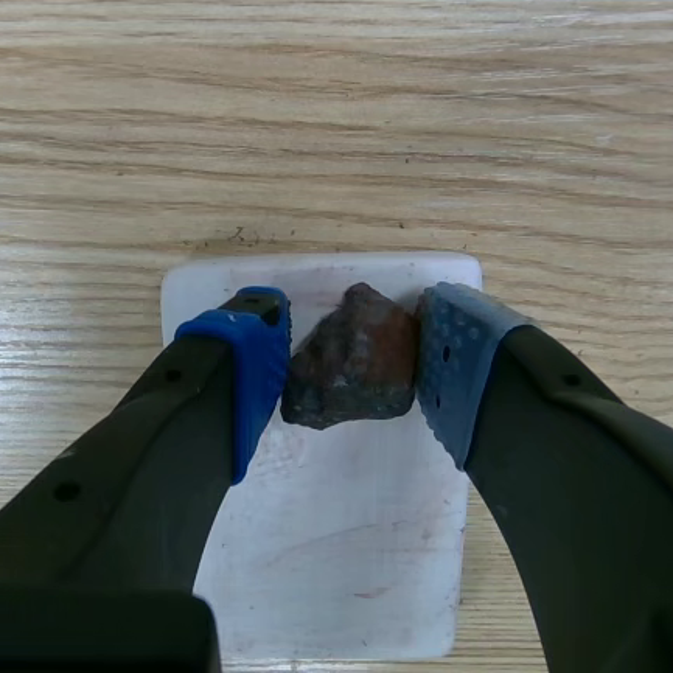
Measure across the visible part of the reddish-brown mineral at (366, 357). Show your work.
True span ~ 2.6 cm
Opposite edges: (298, 352), (415, 361)
Span in pixels = sqrt((415 - 298)**2 + (361 - 352)**2) = 117 px
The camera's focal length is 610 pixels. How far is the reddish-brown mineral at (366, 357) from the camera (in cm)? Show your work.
Distance = focal length * true span / span in pixels = 610 * 2.6 / 117 = 13.6 cm
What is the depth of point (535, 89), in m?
0.114
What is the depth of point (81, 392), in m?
0.140
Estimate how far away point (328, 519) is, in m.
0.133
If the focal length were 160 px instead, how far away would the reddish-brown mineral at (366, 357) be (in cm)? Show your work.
Distance = focal length * true span / span in pixels = 160 * 2.6 / 117 = 3.6 cm
